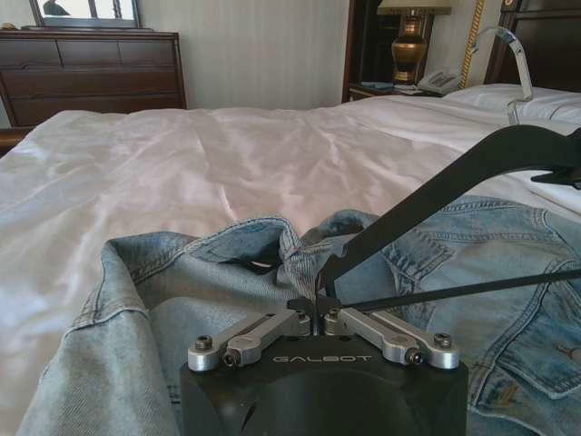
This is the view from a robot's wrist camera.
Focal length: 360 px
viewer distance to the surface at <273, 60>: 3.28 metres
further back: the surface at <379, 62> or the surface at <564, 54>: the surface at <379, 62>
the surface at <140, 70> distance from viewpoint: 2.51 metres
